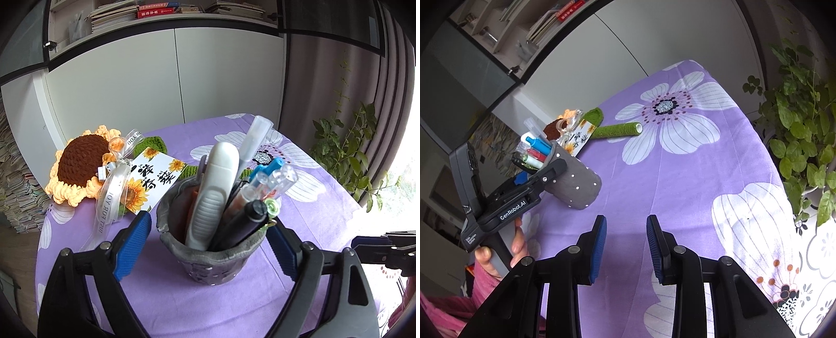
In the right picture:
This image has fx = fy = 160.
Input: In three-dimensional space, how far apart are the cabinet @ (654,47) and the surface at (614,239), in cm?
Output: Best guess: 65.6 centimetres.
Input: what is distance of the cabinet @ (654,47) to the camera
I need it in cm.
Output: 46.2 centimetres, roughly.
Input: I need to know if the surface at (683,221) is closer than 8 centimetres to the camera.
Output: no
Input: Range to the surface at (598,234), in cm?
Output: Close to 9.6 centimetres.
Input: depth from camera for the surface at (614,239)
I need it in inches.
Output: Depth: 7.1 inches.
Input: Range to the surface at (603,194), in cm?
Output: Estimated at 23.7 centimetres.
